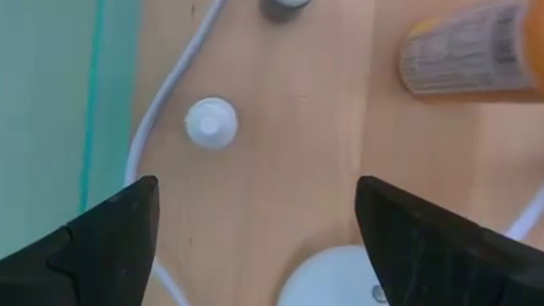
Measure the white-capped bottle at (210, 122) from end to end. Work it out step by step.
Actual span ≈ 1.7 cm
Edges: (187, 114), (236, 131)
Span in pixels = √((236 - 187)² + (131 - 114)²) = 52 px
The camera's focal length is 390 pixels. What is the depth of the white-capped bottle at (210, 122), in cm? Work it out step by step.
Depth = focal length × actual span / span in pixels = 390 × 1.7 / 52 = 12.8 cm
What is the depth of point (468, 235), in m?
0.074
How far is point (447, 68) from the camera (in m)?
0.134
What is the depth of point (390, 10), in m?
0.160
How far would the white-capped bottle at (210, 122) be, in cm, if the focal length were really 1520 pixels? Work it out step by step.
Depth = focal length × actual span / span in pixels = 1520 × 1.7 / 52 = 49.7 cm
